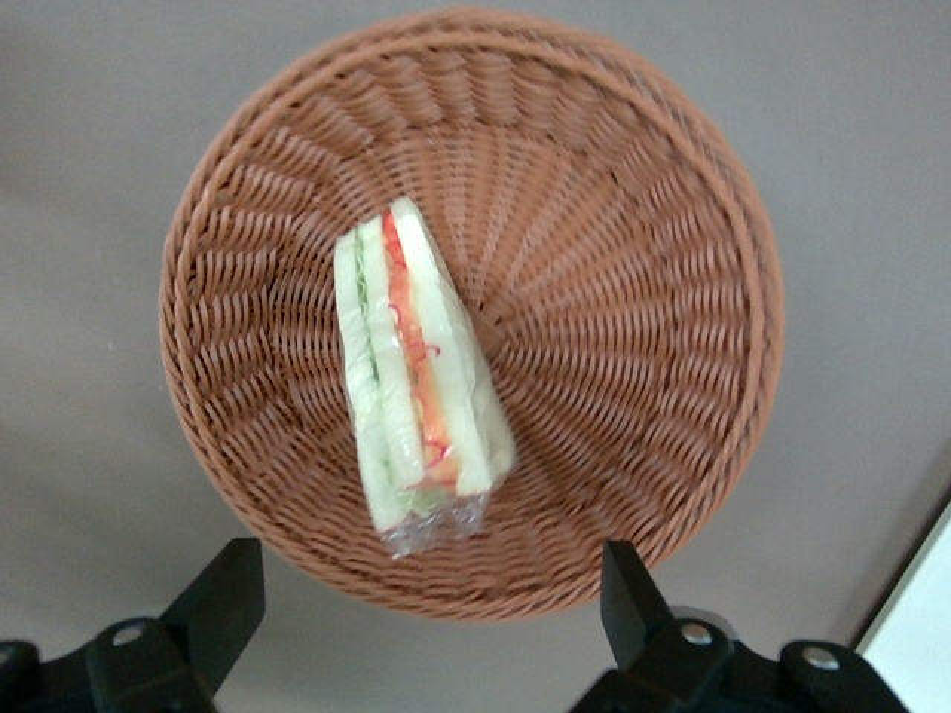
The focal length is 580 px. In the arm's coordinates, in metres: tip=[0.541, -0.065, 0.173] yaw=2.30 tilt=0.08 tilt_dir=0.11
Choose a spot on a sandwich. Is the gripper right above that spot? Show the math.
Sandwich: at (416, 372)
Where the gripper would land: (451, 477)
Error right in the picture: about -0.016 m
Error up in the picture: about 0.033 m
Picture right, in the arm's axes = (cos(yaw), sin(yaw)) = (cos(2.30), sin(2.30)) = (-0.666, 0.746)
Picture up, in the arm's axes = (-sin(yaw), cos(yaw)) = (-0.746, -0.666)
Move = error right * picture right + error up * picture up = -0.016 * (-0.666, 0.746) + 0.033 * (-0.746, -0.666) = (-0.014, -0.034) m
Goal = tip + move = (0.541, -0.065) + (-0.014, -0.034) = (0.527, -0.099) m
Distance to move = sqrt((-0.014)^2 + (-0.034)^2) = 0.037 m
Lined up (within 0.02 m)? 0.037 >= 0.02, so no
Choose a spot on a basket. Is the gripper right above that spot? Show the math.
Basket: at (639, 296)
Where the gripper would land: (451, 477)
Error right in the picture: about 0.090 m
Error up in the picture: about 0.054 m
Picture right, in the arm's axes = (cos(yaw), sin(yaw)) = (cos(2.30), sin(2.30)) = (-0.666, 0.746)
Picture up, in the arm's axes = (-sin(yaw), cos(yaw)) = (-0.746, -0.666)
Move = error right * picture right + error up * picture up = 0.090 * (-0.666, 0.746) + 0.054 * (-0.746, -0.666) = (-0.100, 0.031) m
Goal = tip + move = (0.541, -0.065) + (-0.100, 0.031) = (0.441, -0.034) m
Distance to move = sqrt((-0.100)^2 + 0.031^2) = 0.105 m
Lined up (within 0.02 m)? 0.105 >= 0.02, so no
